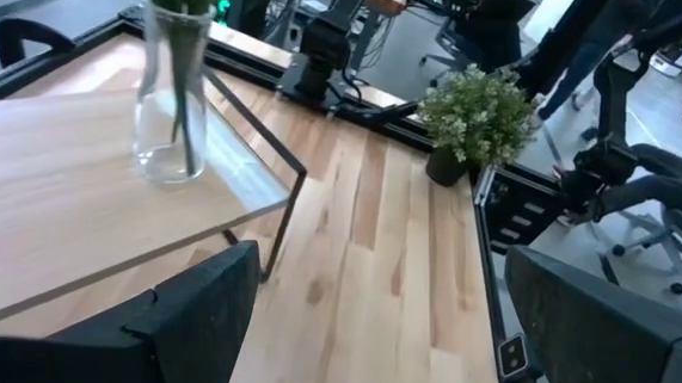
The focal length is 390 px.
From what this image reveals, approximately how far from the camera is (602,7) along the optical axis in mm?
576

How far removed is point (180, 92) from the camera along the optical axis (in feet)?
0.93

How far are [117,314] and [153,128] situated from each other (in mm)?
268

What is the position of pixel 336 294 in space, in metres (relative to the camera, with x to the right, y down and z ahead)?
(-0.006, 0.128, 0.483)

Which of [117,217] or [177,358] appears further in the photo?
[117,217]

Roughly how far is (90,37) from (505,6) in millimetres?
3022

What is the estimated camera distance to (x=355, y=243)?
1.816 feet

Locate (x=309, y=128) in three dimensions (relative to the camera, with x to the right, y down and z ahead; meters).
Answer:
(-0.057, -0.117, 0.719)

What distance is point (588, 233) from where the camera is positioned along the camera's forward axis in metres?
2.44

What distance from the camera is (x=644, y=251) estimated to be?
8.111ft

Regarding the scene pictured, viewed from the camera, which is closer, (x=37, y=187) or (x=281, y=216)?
(x=37, y=187)

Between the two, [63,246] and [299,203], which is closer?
[63,246]

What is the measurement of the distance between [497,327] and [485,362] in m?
0.06

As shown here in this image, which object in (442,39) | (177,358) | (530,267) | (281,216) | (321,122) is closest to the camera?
(177,358)

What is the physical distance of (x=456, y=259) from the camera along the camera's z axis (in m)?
0.60

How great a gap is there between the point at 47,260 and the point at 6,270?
0.065 ft

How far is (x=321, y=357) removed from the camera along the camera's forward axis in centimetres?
41.9

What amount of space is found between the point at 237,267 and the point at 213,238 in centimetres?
41.6

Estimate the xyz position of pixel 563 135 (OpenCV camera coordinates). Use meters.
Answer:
(1.921, -0.486, 3.268)

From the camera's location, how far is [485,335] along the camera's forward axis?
1.678 ft

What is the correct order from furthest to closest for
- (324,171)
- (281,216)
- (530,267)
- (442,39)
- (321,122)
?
1. (442,39)
2. (321,122)
3. (324,171)
4. (281,216)
5. (530,267)

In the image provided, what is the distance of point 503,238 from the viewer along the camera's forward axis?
902mm

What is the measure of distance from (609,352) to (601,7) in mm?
685
